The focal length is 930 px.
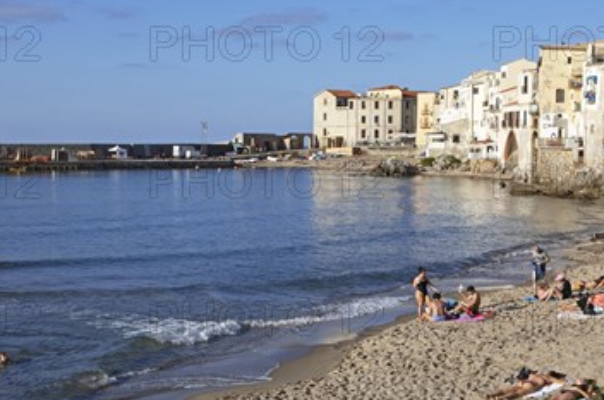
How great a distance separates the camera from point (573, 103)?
73891 millimetres

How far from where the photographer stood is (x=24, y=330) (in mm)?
23490

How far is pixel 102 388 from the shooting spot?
18.1 m

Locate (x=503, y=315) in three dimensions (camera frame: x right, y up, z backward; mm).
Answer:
(4791, -2732, -22059)

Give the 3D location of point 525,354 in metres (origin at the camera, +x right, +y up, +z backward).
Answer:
(4.23, -2.91, -17.50)

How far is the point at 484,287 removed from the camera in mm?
29483

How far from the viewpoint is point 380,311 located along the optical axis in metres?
26.1

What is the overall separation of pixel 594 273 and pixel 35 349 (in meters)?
16.8

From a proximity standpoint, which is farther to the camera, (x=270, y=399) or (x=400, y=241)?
(x=400, y=241)

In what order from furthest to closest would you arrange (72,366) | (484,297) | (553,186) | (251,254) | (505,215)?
(553,186) > (505,215) > (251,254) > (484,297) > (72,366)

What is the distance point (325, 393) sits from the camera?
16.5m

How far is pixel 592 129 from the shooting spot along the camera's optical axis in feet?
215

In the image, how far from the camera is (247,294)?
97.0 ft

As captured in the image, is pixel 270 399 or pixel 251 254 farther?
pixel 251 254

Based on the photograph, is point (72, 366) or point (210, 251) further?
point (210, 251)

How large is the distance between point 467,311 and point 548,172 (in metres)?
52.8

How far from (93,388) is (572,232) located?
3183 centimetres

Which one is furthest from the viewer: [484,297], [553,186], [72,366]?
[553,186]

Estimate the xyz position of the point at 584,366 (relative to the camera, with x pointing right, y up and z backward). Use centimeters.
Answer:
(485, -286, -1590)

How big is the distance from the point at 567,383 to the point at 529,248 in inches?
1034

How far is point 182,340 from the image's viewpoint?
22138 millimetres

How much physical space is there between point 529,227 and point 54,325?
30711mm

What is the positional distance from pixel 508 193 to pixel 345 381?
192 feet
